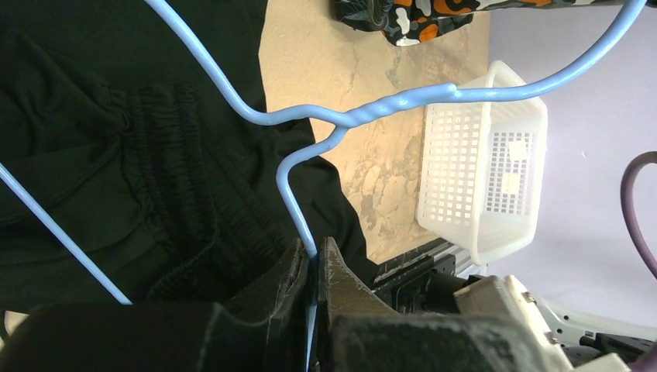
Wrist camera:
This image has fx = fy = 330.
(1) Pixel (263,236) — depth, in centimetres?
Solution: approximately 26.1 centimetres
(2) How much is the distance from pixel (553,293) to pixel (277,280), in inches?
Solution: approximately 30.4 inches
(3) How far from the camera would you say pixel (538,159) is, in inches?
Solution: approximately 25.5 inches
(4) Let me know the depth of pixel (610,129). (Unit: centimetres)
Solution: approximately 58.7 centimetres
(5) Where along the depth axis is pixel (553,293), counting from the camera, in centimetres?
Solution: approximately 67.8 centimetres
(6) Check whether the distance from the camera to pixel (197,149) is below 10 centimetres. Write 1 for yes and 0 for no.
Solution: 0
